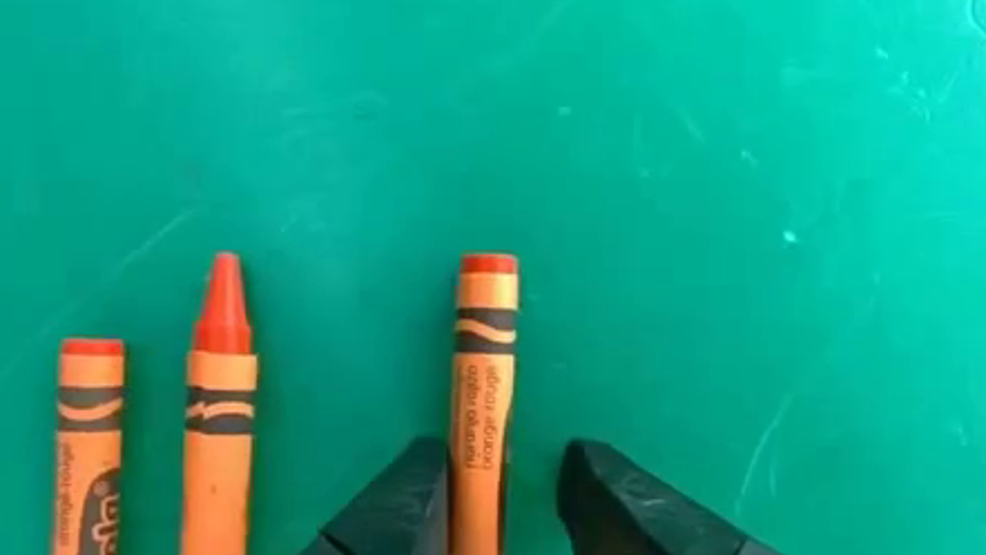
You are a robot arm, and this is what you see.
The arm brings its fingertips to the red-orange crayon at pixel (219, 362) by translating the gripper 39mm to the left, 24mm up and 12mm back.
